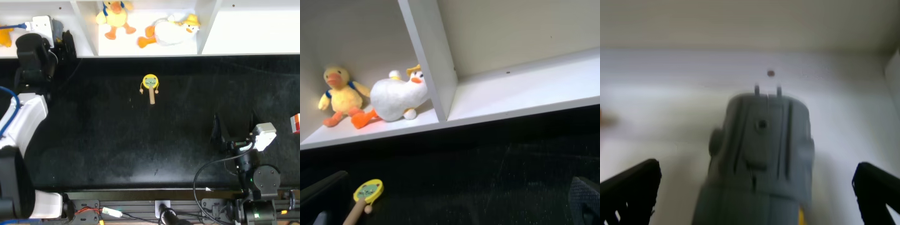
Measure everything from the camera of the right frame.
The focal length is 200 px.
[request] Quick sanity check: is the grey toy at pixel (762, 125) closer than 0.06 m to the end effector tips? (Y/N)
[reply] Y
